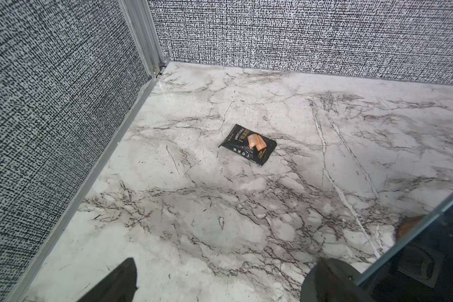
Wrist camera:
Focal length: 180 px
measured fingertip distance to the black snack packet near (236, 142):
202 millimeters
